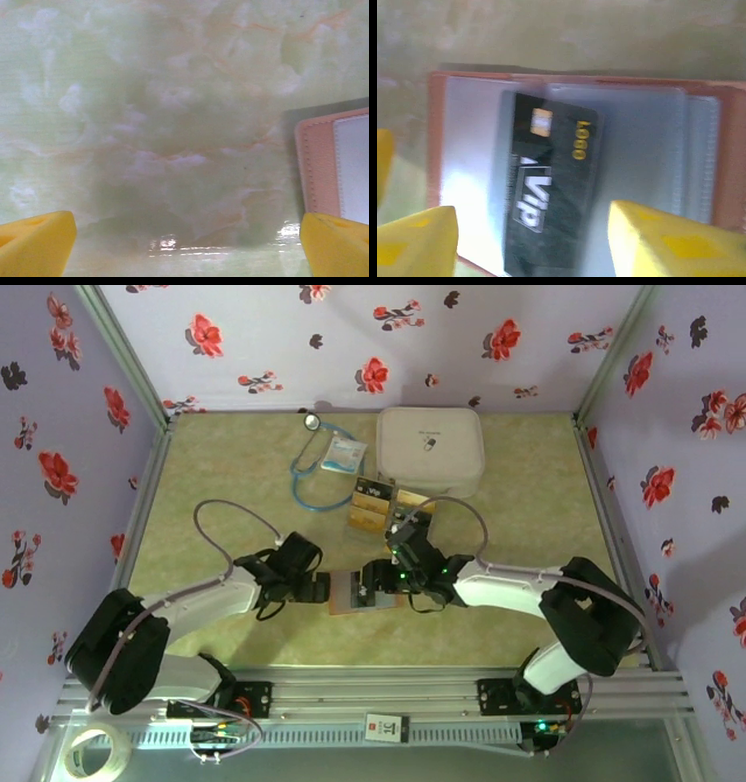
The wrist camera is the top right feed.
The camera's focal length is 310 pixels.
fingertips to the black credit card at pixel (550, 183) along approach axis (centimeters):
4
